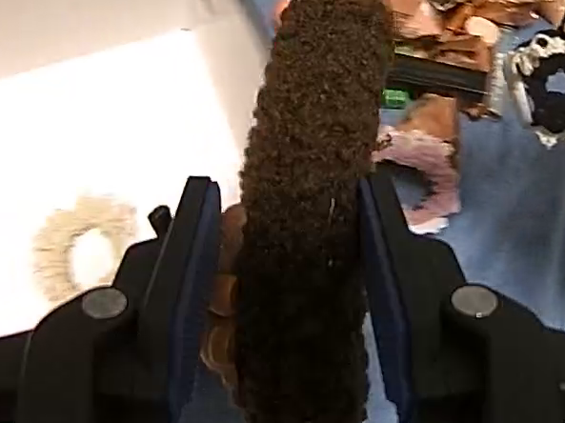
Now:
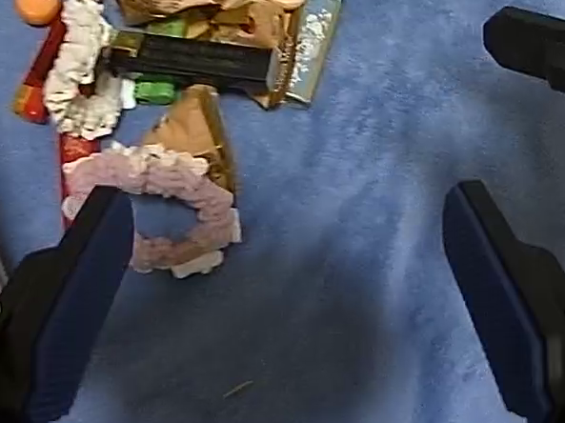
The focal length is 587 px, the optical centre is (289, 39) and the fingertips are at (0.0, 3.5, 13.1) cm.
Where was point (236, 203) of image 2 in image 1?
[459, 182]
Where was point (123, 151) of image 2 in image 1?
[394, 133]
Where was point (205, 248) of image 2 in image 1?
[436, 213]
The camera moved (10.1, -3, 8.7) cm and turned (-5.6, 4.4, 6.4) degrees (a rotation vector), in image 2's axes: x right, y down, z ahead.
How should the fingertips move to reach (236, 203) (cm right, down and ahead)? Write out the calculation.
Same point in image 1: (459, 182)
Lens distortion: small
Corrected for the turn = (459, 182) rotated by (5.6, -4.4, -6.4) degrees = (420, 104)
Parallax in x = 420 - 236 = 184 px
Pixels from centre = 420 - 289 = 131 px
Depth = (focal length * move right - pixels from centre * move ahead) / parallax = (587 * 10.1 - 131 * 8.7) / 184 = (5928.7 - 1139.7) / 184 = 4789 / 184 = 26.0 cm
Right of the camera ≈ -2.4 cm
Down from the camera ≈ 7.5 cm
Offset = (right, down, depth) - fingertips = (-2.4, 7.5, 26.0) - (0.0, 3.5, 13.1) = (-2.4, 4.0, 12.9) cm
Between the fingers? no
